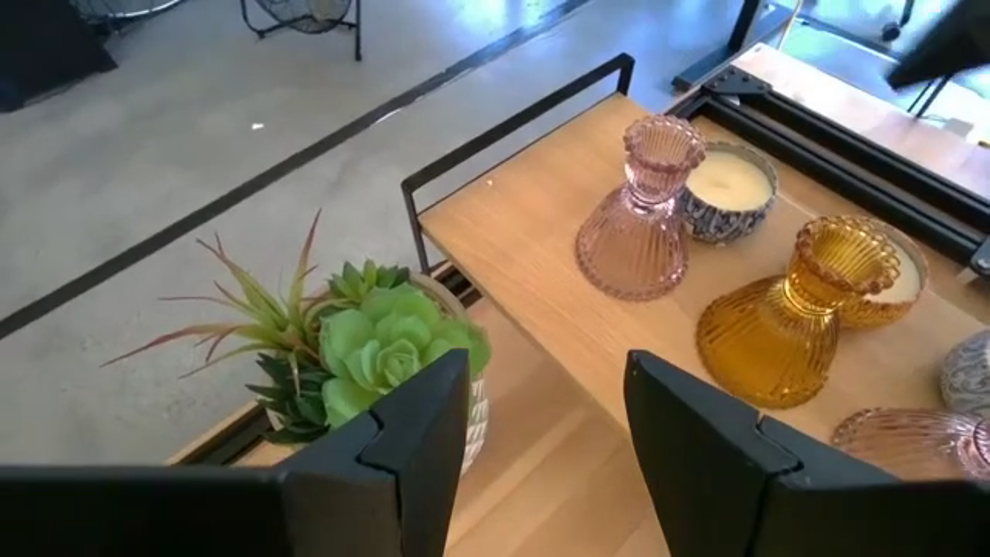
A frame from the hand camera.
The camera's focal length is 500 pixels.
If the right side of the image is trimmed away right up to the gripper, is the green succulent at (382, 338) removed?
a. yes
b. no
b
Would the NumPy slice img[:, img.shape[1] // 2:] include the part of the blue-patterned round holder at (716, 225)?
a. yes
b. no
a
